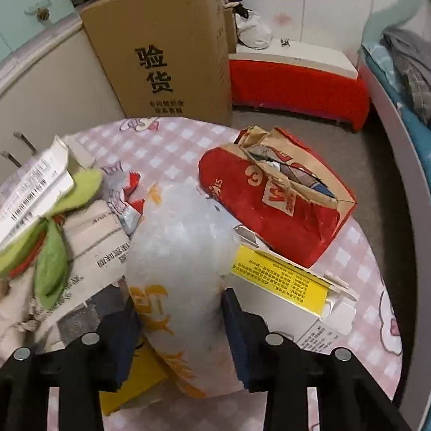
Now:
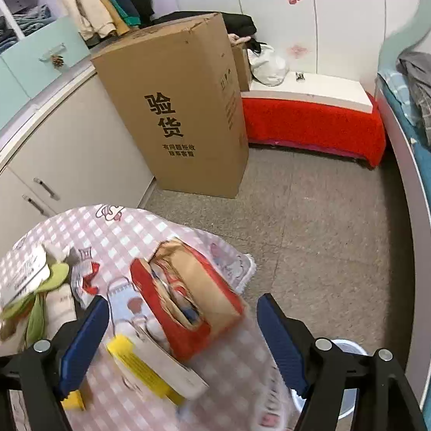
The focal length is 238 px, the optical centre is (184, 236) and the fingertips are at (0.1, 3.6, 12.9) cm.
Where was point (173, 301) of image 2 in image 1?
[294, 181]
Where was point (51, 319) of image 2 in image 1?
[80, 251]
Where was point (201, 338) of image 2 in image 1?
[333, 227]
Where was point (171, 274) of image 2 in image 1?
[280, 153]
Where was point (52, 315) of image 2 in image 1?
[81, 246]
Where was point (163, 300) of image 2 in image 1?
[281, 182]
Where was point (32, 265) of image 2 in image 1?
[42, 175]
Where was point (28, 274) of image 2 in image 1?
[36, 189]
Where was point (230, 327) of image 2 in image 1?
[344, 222]
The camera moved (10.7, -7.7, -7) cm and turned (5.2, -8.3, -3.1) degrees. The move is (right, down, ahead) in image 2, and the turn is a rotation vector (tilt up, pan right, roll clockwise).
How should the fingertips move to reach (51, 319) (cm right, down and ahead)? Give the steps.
In image 1: (80, 251)
Lens distortion: too large to triangulate
Depth by eye: about 23.5 cm
Right of the camera: about -15.6 cm
Down from the camera: about 9.7 cm
From the fingertips = (right, down, depth) - fingertips = (-15.6, 9.7, 23.5) - (0.1, 3.6, 12.9) = (-15.7, 6.1, 10.6) cm
Is that point where the fingertips would close? no
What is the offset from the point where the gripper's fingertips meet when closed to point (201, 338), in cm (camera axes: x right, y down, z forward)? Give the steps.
In image 1: (333, 227)
Lens distortion: too large to triangulate
Depth by eye: about 19.6 cm
Right of the camera: about 1.5 cm
Down from the camera: about 9.1 cm
From the fingertips = (right, down, depth) - fingertips = (1.5, 9.1, 19.6) - (0.1, 3.6, 12.9) = (1.4, 5.5, 6.7) cm
Is that point where the fingertips would close? no
